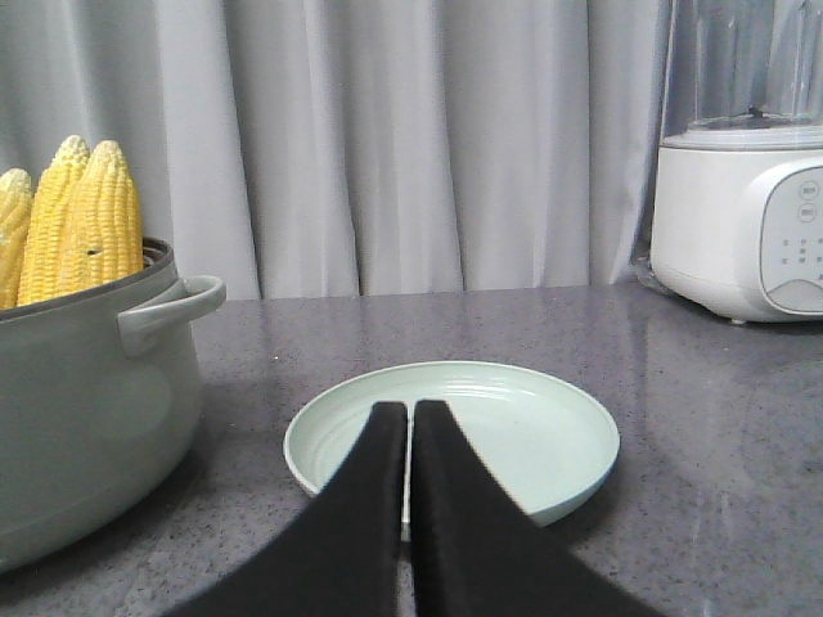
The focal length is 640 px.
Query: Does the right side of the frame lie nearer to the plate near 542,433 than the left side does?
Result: Yes
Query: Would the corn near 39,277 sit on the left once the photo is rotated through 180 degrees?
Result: No
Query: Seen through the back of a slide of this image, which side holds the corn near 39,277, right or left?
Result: Right
